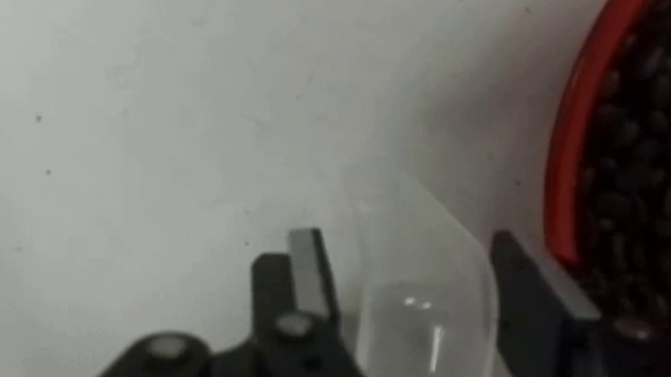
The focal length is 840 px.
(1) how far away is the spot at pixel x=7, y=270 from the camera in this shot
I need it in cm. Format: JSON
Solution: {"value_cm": 23.7}
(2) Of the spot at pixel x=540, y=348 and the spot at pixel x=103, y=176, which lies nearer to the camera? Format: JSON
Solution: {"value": "spot at pixel x=540, y=348"}
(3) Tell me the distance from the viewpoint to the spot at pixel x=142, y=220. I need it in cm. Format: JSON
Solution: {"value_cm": 24.0}
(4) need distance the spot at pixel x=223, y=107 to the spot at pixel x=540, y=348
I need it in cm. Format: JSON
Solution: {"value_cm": 11.9}
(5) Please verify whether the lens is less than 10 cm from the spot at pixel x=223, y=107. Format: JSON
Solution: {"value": false}
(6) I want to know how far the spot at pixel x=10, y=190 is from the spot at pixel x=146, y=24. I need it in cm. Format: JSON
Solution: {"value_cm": 6.1}
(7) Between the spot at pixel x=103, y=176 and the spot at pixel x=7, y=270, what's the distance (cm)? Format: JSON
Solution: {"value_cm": 4.0}
